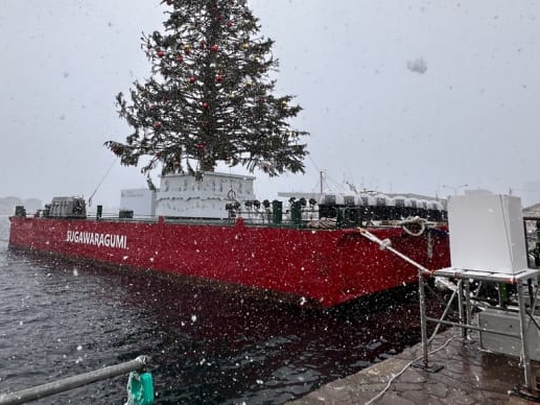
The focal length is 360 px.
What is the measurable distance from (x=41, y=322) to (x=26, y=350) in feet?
7.19

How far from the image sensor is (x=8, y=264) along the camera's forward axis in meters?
20.1

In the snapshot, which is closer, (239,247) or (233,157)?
(239,247)

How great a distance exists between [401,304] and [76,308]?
1008 centimetres

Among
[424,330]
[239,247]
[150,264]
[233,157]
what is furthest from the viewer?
[233,157]

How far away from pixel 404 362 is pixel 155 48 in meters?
19.0

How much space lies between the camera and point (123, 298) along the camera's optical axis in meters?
11.8

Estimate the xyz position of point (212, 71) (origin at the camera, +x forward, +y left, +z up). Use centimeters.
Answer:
(1768, 290, 656)

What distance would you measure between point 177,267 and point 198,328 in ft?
16.5

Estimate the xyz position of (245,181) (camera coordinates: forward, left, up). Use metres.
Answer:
(18.60, 1.29, 1.12)

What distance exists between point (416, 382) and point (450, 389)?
1.23 feet

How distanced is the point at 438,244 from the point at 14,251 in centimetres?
2940

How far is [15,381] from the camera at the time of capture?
19.9 feet

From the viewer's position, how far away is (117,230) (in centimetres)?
1662

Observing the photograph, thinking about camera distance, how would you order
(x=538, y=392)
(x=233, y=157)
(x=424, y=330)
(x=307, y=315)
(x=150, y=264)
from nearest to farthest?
(x=538, y=392) → (x=424, y=330) → (x=307, y=315) → (x=150, y=264) → (x=233, y=157)

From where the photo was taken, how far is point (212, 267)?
12.1m

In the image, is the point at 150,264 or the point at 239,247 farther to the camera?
the point at 150,264

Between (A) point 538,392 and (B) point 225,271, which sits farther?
(B) point 225,271

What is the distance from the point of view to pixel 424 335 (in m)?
4.98

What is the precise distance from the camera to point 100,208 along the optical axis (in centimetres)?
1907

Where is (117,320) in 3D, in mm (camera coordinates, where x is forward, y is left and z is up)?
(9403, 4145, -3215)

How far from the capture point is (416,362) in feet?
16.8

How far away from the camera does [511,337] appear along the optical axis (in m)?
5.29
